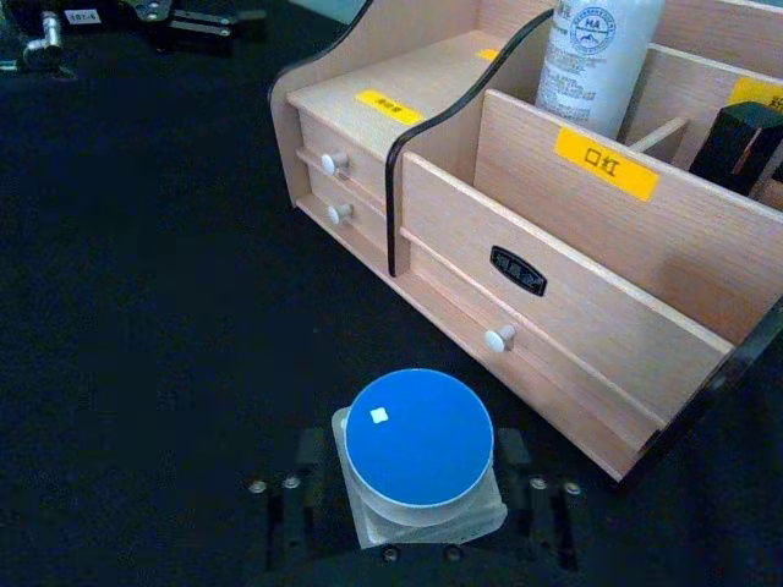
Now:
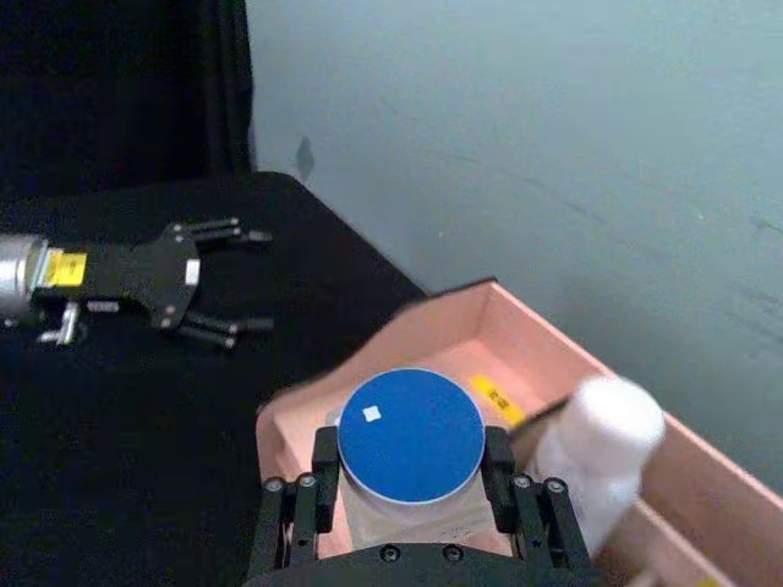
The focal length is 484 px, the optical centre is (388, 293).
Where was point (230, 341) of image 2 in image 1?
[225, 32]
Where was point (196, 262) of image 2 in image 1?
out of view
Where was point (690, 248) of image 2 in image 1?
out of view
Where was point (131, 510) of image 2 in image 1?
[169, 235]
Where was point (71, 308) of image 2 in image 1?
[48, 17]
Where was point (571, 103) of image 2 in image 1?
out of view
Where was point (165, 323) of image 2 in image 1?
[152, 17]
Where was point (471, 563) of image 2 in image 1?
on the gripper
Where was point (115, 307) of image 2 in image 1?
[95, 16]
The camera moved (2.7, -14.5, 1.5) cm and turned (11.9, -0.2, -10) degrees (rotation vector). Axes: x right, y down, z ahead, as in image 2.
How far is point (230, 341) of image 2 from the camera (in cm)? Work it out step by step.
Match in image 1: (225, 32)
Lens distortion: small
Without the rotation = (225, 32) rotated by (-11.9, 0.2, 10) degrees = (276, 129)
Shift in y = 129 - 341 = -212 px
Pixels from centre = 129 - 293 = -164 px
Depth = (focal length · move down - pixels from centre · move ahead) / shift = (484 · (-14.5) - (-164) · 1.5) / (-212) = (-7018 - (-246)) / (-212) = -6772 / (-212) = 31.9 cm
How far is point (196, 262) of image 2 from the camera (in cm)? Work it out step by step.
Match in image 1: out of view, so can't triangulate
Estimated depth ≈ 33.9 cm
